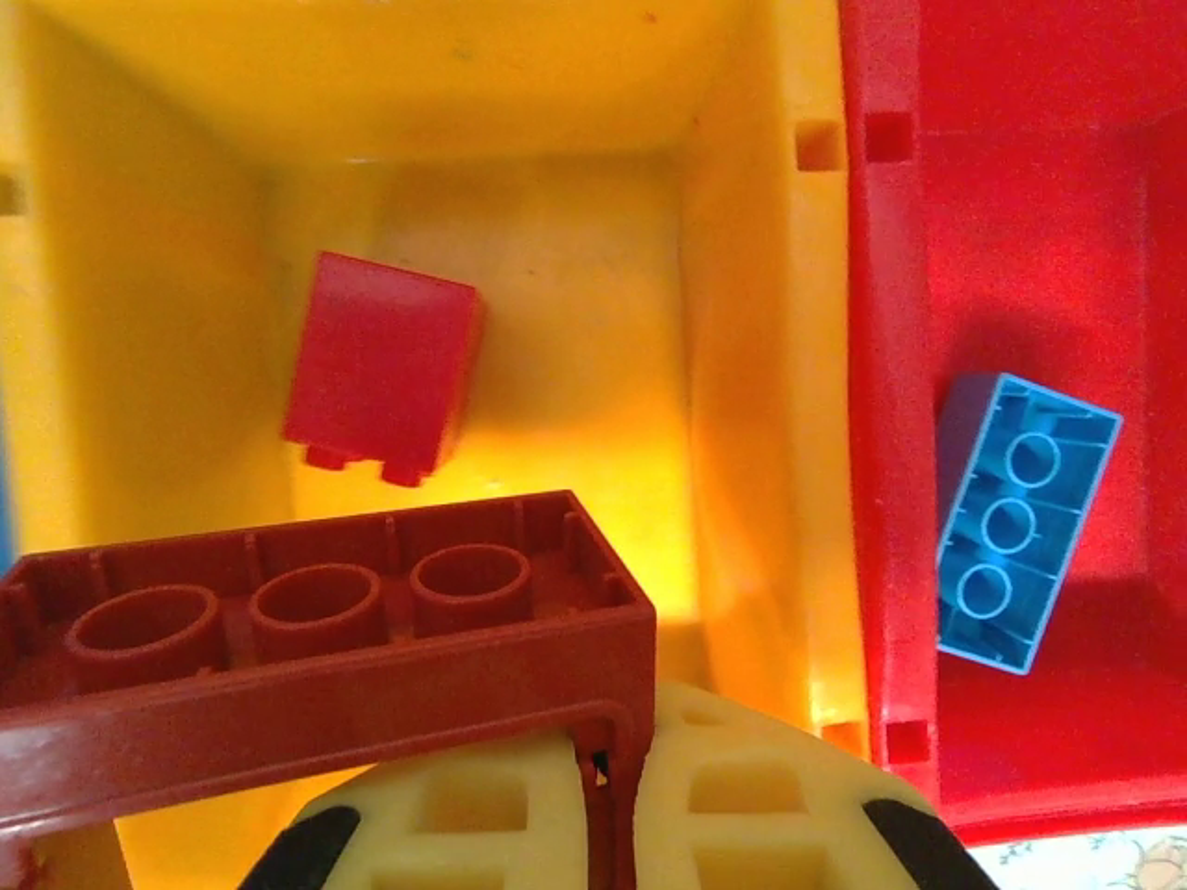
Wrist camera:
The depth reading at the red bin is 4.1in.
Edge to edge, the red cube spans 1.3in.
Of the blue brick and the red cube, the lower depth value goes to the red cube.
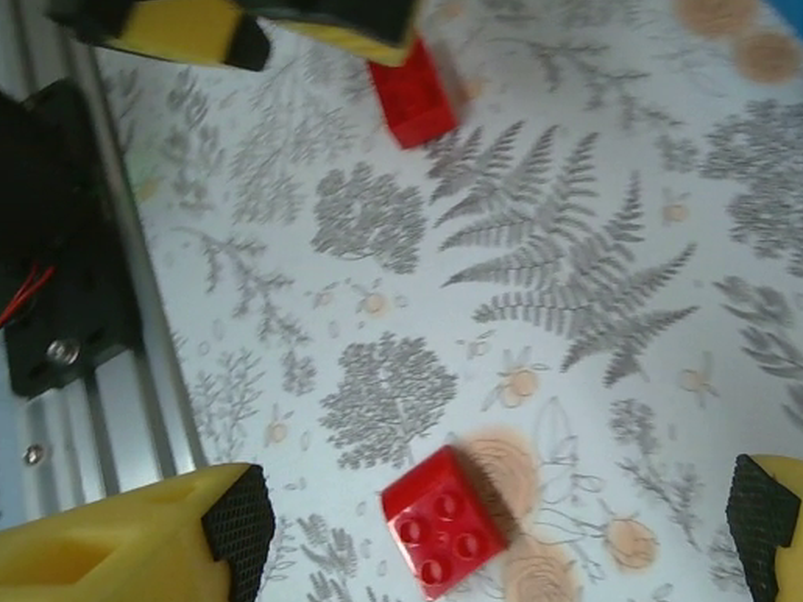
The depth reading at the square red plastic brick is 8.9in.
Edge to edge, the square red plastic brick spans 1.3in.
